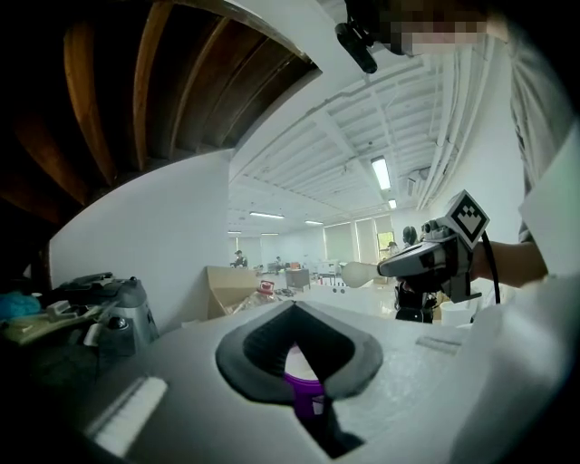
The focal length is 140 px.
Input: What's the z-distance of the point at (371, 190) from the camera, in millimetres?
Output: 3113
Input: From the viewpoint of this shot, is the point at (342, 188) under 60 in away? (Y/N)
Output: N
